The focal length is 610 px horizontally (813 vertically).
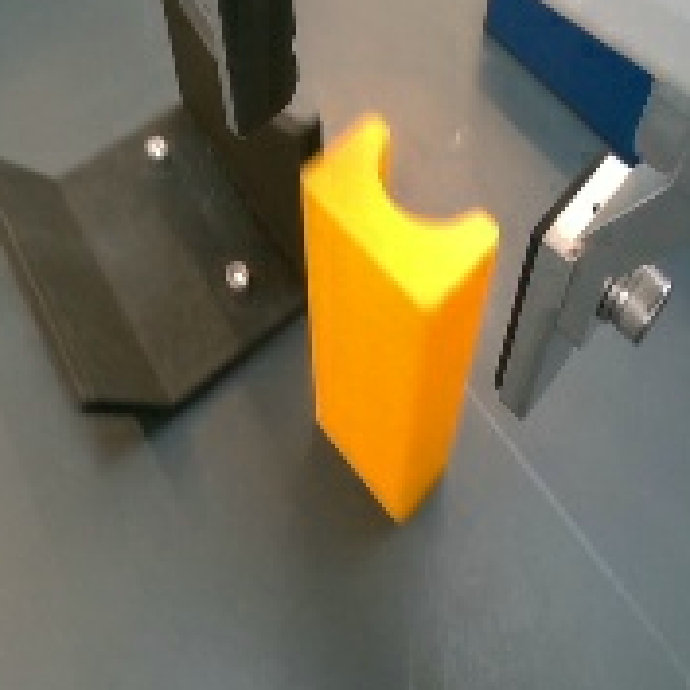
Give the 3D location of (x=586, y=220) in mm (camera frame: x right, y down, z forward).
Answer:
(43, -17, 108)

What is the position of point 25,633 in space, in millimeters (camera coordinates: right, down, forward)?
(-111, 75, 211)

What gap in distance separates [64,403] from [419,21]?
9.90 inches

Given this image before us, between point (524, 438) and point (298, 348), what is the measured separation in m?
0.097

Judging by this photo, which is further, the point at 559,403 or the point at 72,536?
the point at 559,403

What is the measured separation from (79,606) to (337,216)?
0.143 meters

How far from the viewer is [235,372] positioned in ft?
0.839

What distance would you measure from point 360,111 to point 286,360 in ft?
0.406

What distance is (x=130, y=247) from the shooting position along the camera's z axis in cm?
27.6

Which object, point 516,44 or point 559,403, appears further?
point 516,44

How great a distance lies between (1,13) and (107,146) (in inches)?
4.75

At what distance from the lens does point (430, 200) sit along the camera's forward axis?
0.297m

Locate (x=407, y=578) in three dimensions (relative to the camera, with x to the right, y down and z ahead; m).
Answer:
(0.022, 0.063, 0.219)

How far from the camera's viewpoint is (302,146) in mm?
215

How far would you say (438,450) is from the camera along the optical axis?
8.41 inches

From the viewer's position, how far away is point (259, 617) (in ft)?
0.699

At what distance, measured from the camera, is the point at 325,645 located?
0.209 m

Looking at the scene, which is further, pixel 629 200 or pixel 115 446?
pixel 115 446

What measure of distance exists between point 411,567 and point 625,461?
3.61 inches

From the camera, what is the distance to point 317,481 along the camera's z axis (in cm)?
23.5

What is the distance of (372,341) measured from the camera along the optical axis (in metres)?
0.173

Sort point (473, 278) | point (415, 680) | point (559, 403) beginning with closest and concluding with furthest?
point (473, 278) → point (415, 680) → point (559, 403)

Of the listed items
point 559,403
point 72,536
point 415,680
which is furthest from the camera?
point 559,403
